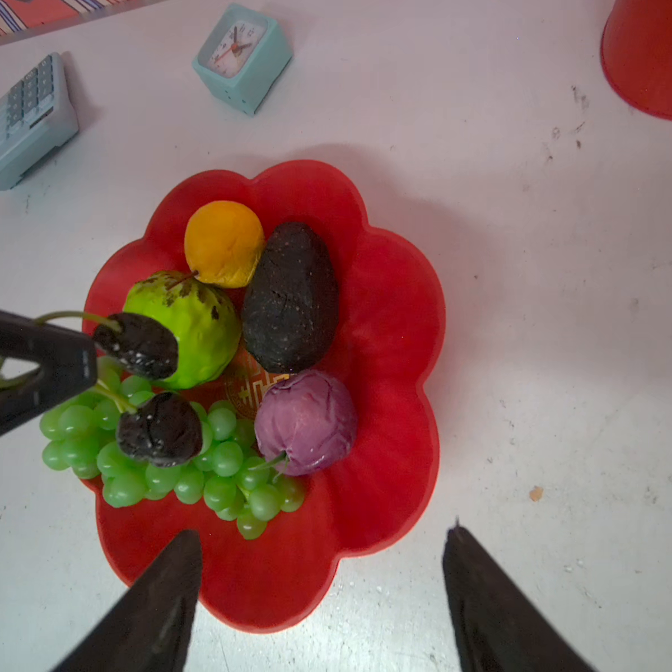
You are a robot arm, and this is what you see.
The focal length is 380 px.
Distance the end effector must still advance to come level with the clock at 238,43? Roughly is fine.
Ignoring sideways offset, the clock at 238,43 is ahead of the fingertips along the tool axis by 0.30 metres.

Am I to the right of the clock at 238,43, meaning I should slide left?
Yes.

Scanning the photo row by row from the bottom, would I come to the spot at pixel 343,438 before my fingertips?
No.

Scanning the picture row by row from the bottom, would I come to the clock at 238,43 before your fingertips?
No.

